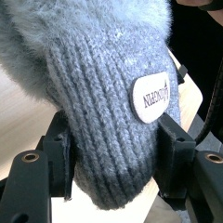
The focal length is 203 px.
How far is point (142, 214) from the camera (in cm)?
25.6
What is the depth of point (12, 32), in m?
0.082
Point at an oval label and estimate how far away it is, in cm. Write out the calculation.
Pixel: (150, 97)
Endpoints: (150, 75), (150, 122)
Span in the image = 122 - 75 = 47 px
Real span ≈ 1.9 cm
Distance from the camera = focal length × real span / span in the image = 203 × 1.9 / 47 = 8.2 cm
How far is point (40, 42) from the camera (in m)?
0.079
